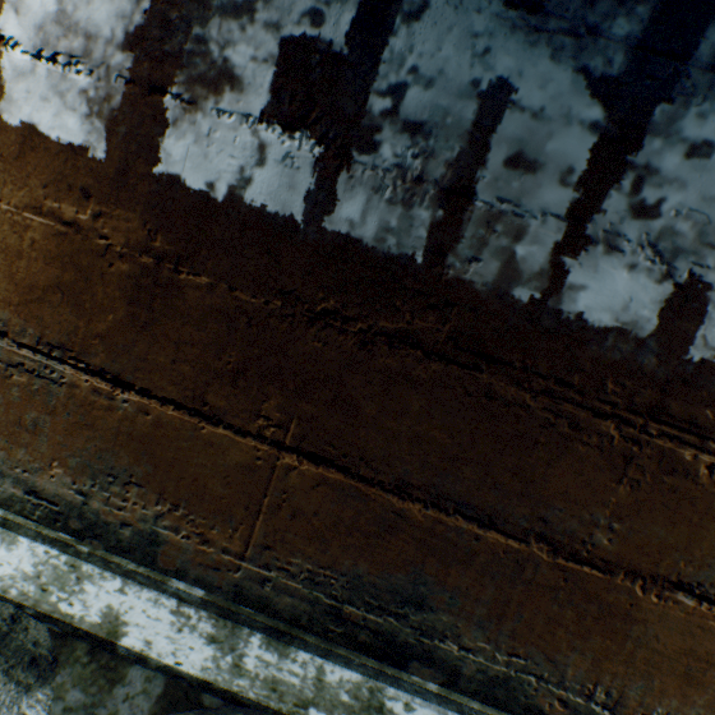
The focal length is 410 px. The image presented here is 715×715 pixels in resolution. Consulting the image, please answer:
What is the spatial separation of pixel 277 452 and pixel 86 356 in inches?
20.2

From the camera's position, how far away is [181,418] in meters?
0.96

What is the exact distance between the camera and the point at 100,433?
979 mm

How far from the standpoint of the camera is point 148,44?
2.72 ft

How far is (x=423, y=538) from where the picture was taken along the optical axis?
0.96 metres

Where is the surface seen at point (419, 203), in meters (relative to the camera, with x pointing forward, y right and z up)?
(0.84, 0.12, 0.31)

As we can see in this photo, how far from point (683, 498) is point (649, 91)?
0.82 meters

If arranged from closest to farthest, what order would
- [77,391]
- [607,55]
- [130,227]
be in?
[607,55]
[130,227]
[77,391]

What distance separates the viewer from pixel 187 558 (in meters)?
1.02

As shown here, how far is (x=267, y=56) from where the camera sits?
0.82 metres

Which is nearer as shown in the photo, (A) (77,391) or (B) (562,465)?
(B) (562,465)

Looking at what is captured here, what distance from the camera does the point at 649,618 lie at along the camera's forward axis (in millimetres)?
949

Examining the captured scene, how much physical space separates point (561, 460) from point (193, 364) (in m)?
0.85

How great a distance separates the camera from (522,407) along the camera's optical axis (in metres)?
0.89

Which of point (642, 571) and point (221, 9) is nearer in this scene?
point (221, 9)

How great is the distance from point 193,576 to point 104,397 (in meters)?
0.50

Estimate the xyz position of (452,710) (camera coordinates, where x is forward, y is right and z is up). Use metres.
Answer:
(1.00, 0.23, -0.86)

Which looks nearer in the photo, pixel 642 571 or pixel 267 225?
pixel 267 225

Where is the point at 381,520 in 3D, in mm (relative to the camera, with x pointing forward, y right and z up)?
(961, 53, -382)

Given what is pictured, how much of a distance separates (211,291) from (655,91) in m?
0.95

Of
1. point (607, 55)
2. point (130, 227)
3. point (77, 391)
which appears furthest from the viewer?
point (77, 391)

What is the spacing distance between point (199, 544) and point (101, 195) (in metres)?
0.86

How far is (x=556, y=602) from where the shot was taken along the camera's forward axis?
3.15 feet
